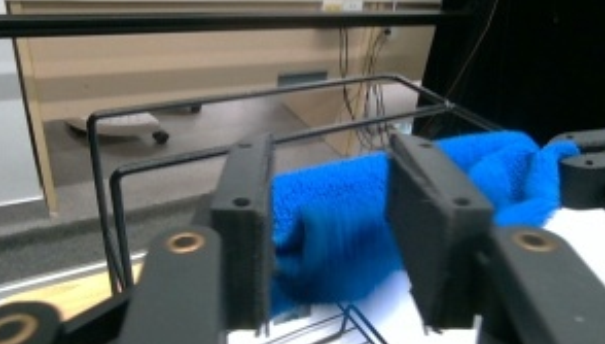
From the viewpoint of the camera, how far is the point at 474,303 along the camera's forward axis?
78 millimetres

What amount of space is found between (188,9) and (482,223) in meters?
1.367

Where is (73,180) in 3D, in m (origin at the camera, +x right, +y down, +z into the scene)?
(-0.817, 0.029, 1.557)

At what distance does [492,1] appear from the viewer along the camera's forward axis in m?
1.405

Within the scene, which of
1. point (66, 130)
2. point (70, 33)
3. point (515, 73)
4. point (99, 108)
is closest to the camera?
point (70, 33)

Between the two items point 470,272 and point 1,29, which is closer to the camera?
point 470,272

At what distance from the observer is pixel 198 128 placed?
200.0 cm

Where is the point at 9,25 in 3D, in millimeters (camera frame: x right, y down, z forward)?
(-566, -282, 819)

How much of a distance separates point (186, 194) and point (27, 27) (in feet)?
2.812

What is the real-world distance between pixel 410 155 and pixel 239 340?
37.3 centimetres

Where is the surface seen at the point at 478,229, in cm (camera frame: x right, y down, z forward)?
(2.9, 0.9, 7.6)

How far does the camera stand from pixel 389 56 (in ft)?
5.763

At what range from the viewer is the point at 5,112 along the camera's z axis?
116.8 centimetres

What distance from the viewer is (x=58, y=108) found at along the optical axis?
1.270 meters

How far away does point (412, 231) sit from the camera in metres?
0.091

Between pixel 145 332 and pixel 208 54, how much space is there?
1461 mm

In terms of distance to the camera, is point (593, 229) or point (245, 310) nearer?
point (245, 310)

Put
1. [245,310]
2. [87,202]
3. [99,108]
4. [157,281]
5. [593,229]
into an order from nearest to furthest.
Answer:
[157,281]
[245,310]
[593,229]
[99,108]
[87,202]

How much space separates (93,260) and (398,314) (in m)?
1.071

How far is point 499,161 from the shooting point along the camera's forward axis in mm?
193

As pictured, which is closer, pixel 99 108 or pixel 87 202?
pixel 99 108

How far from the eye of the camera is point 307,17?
1.147 m

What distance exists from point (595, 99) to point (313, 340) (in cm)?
136.7
